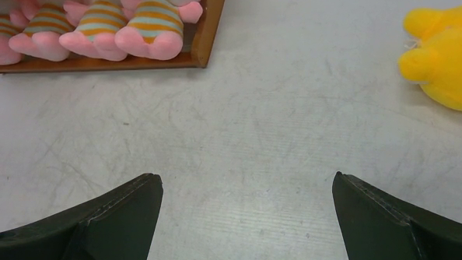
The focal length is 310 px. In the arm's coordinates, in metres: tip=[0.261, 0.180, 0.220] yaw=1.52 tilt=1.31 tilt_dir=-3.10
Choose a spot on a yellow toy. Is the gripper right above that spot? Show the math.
Yellow toy: pixel (453, 62)
Where the gripper would land: (306, 233)
Error right in the picture ≈ 0.168 m
Error up in the picture ≈ 0.153 m
Picture right, in the arm's axes = (cos(yaw), sin(yaw)) = (cos(1.52), sin(1.52)) = (0.051, 0.999)
Picture up, in the arm's axes = (-sin(yaw), cos(yaw)) = (-0.999, 0.051)
Move = error right * picture right + error up * picture up = 0.168 * (0.051, 0.999) + 0.153 * (-0.999, 0.051) = (-0.144, 0.176) m
Target = tip + move = (0.261, 0.180) + (-0.144, 0.176) = (0.117, 0.356) m
Distance to move = sqrt((-0.144)^2 + 0.176^2) = 0.227 m
Lined up (within 0.02 m)? 0.227 >= 0.02, so no
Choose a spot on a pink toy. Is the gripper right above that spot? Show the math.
Pink toy: pixel (161, 2)
Where the gripper would land: (306, 233)
Error right in the picture ≈ -0.175 m
Error up in the picture ≈ 0.321 m
Picture right, in the arm's axes = (cos(yaw), sin(yaw)) = (cos(1.52), sin(1.52)) = (0.051, 0.999)
Picture up, in the arm's axes = (-sin(yaw), cos(yaw)) = (-0.999, 0.051)
Move = error right * picture right + error up * picture up = -0.175 * (0.051, 0.999) + 0.321 * (-0.999, 0.051) = (-0.330, -0.158) m
Target = tip + move = (0.261, 0.180) + (-0.330, -0.158) = (-0.069, 0.022) m
Distance to move = sqrt((-0.330)^2 + (-0.158)^2) = 0.366 m
Lined up (within 0.02 m)? 0.366 >= 0.02, so no
